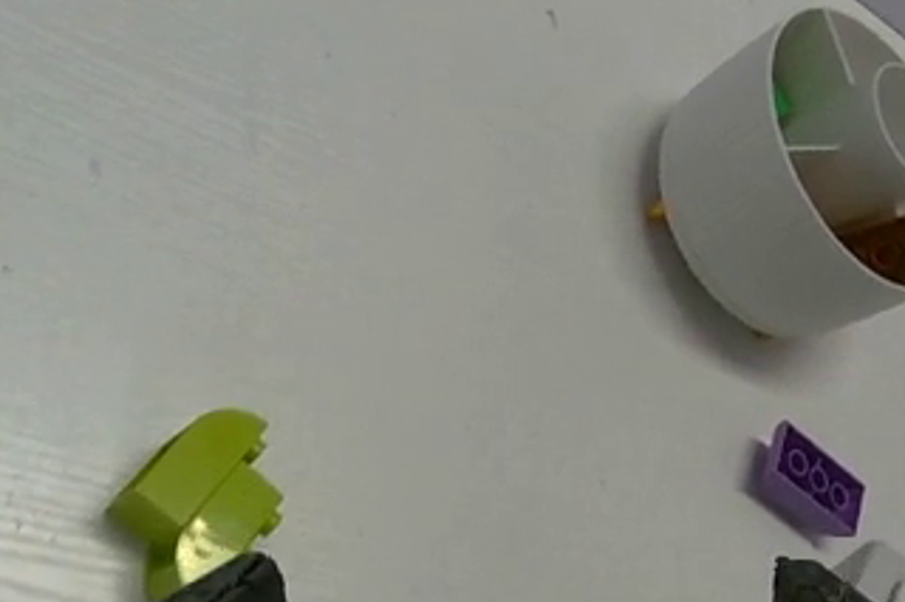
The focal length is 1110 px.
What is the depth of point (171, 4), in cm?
42.4
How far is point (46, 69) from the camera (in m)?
0.39
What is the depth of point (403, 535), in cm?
42.8
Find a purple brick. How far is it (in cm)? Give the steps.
Location: (801, 481)
Endpoints: (787, 518), (831, 459)
Apparent span = sqrt((831 - 787)^2 + (518 - 459)^2) = 74 px
Actual span ≈ 3.8 cm
Depth = focal length * actual span / apparent span = 1110 * 3.8 / 74 = 57.0 cm
